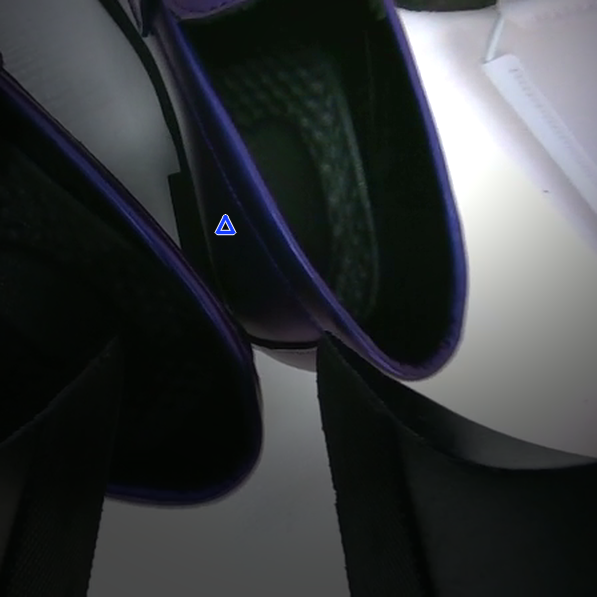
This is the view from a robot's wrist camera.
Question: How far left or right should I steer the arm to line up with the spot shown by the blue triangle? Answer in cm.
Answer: right by 0.3 centimeters

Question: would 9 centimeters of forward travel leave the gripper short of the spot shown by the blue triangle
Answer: no

